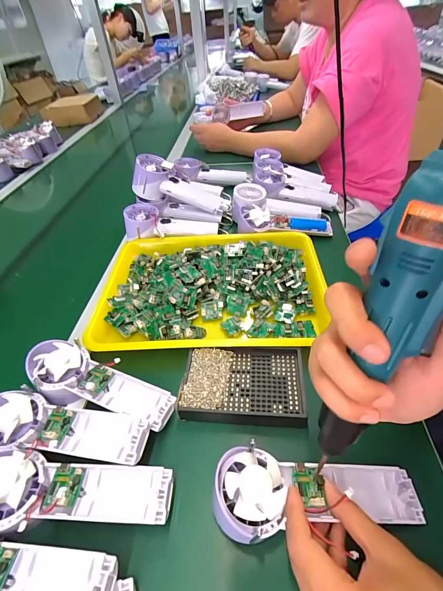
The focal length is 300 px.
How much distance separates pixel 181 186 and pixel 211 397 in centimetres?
40.4

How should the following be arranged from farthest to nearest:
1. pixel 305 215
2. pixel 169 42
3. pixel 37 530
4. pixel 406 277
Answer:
pixel 169 42
pixel 305 215
pixel 37 530
pixel 406 277

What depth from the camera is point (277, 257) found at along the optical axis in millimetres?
486

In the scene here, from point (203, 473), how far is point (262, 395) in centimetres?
9.8

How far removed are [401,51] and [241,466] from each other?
3.224 feet

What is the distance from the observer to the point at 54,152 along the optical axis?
979 mm

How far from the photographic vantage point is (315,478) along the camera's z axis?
263mm

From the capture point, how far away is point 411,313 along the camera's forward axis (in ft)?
0.534

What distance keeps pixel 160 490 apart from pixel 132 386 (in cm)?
11.3

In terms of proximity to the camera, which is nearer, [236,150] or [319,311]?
[319,311]

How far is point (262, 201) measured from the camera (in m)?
0.581

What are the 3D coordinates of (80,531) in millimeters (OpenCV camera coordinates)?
(-117, 196, 253)

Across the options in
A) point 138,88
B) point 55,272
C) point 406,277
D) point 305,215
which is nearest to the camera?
point 406,277

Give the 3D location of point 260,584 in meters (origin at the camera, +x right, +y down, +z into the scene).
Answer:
(0.031, 0.231, 0.244)

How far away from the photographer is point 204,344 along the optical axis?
378mm

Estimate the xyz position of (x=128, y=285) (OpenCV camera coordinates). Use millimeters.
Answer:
(-148, -16, 482)

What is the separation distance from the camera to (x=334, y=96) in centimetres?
70.1

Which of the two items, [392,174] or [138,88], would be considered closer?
[392,174]

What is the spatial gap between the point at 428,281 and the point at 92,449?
1.020ft

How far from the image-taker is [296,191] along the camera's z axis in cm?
63.7

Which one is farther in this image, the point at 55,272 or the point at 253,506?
the point at 55,272

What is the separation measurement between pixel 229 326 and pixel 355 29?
0.788 metres

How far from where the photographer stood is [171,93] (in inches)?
93.50
